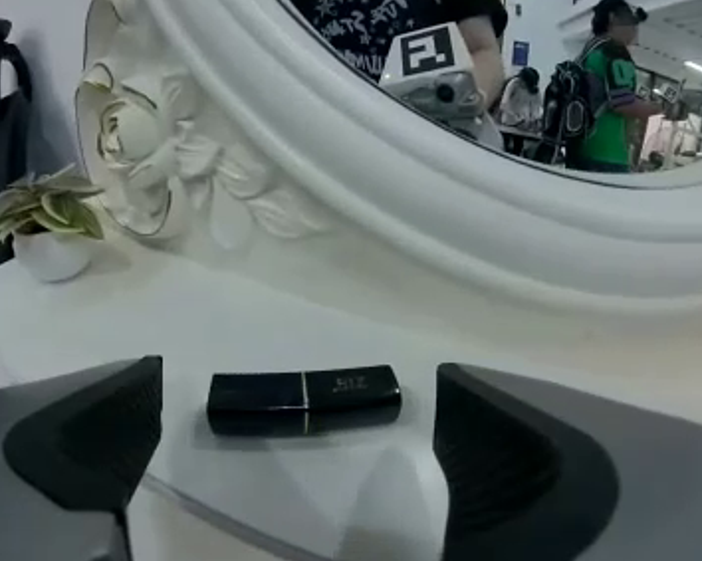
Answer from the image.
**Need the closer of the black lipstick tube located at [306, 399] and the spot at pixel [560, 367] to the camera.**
black lipstick tube located at [306, 399]

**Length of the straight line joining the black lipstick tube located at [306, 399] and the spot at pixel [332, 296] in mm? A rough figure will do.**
72

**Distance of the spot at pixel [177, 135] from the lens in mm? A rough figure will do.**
145

